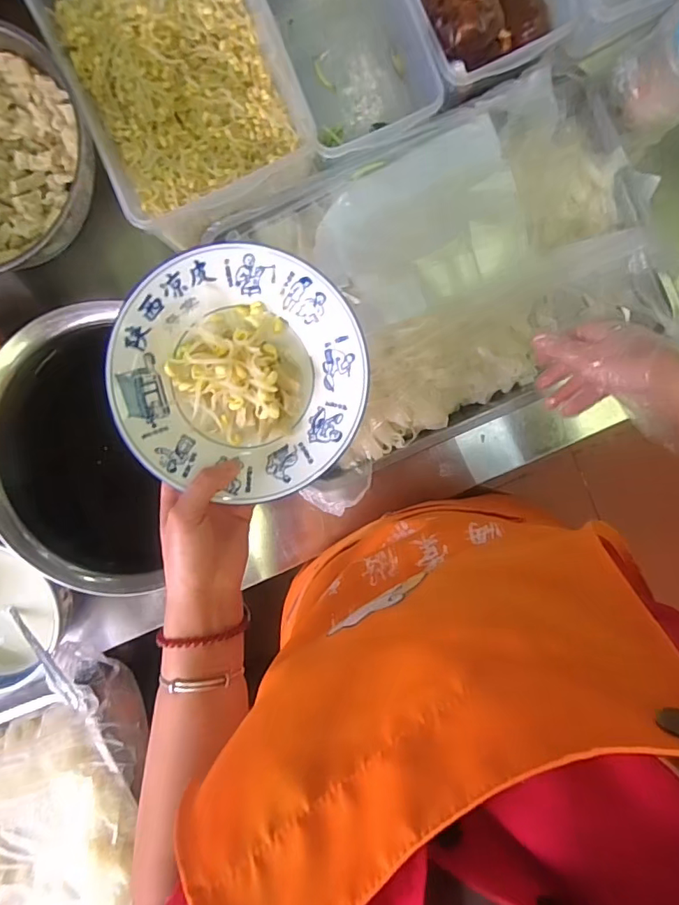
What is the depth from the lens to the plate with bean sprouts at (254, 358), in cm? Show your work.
Edge pixels: (104, 378), (371, 378)
True size across the line of sight ≈ 21.6 cm
Apparent size = 371 − 104 = 267 px
Focal length ≈ 500 px
Distance from the camera = focal length × true size ÷ apparent size = 500 × 21.6 ÷ 267 = 40.4 cm
